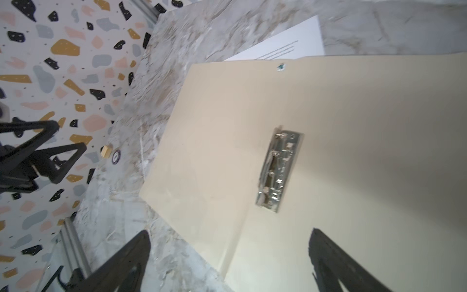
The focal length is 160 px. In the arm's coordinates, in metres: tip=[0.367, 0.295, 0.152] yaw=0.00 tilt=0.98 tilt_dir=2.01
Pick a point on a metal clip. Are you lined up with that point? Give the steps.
Metal clip: at (284, 141)
Going straight down, the gripper lands at: (286, 225)
Error right in the picture: about 0.012 m
Error up in the picture: about 0.097 m
Picture right, in the arm's axes = (cos(yaw), sin(yaw)) = (cos(0.00), sin(0.00)) = (1.000, 0.000)
Picture up, in the arm's axes = (-sin(yaw), cos(yaw)) = (0.000, 1.000)
Move = error right * picture right + error up * picture up = 0.012 * (1.000, 0.000) + 0.097 * (0.000, 1.000) = (0.012, 0.097) m
Target = tip + move = (0.367, 0.295) + (0.012, 0.097) = (0.379, 0.392) m
Length of the move = sqrt(0.012^2 + 0.097^2) = 0.098 m
Lined up (within 0.02 m)? 0.098 >= 0.02, so no
